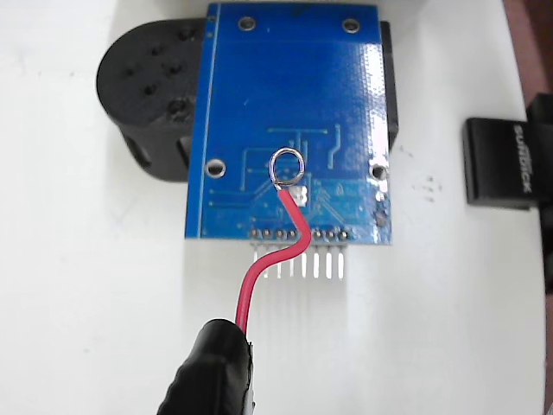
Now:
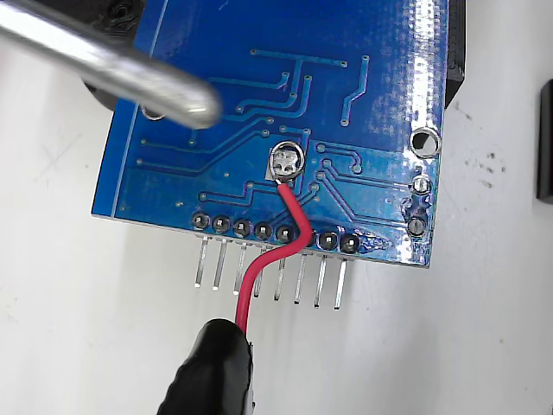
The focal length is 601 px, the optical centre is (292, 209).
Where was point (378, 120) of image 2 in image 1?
[349, 162]
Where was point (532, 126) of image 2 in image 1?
[458, 154]
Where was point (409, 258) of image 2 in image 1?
[379, 240]
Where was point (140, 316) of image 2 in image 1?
[200, 321]
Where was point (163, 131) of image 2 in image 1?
[223, 183]
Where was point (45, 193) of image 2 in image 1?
[115, 244]
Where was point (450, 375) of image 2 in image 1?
[423, 332]
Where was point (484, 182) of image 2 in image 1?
[427, 199]
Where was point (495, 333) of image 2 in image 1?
[451, 299]
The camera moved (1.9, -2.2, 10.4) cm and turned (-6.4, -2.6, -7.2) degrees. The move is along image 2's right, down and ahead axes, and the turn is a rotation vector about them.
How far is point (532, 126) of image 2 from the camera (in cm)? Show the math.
Match in image 1: (458, 154)
Lens distortion: too large to triangulate
Depth by eye: about 23.5 cm
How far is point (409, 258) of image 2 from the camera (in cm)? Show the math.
Match in image 1: (379, 240)
Lens distortion: small
With the camera's turn undone = (379, 240) rotated by (6.4, 2.6, 7.2) degrees = (407, 185)
Disparity in y = 185 - 258 = -73 px
Pixels from centre = 185 - 209 = -24 px
Depth = (focal length * move down - pixels from centre * move ahead) / disparity = (601 * (-2.2) - (-24) * 10.4) / (-73) = (-1322.2 - (-249.6)) / (-73) = -1072.6 / (-73) = 14.7 cm
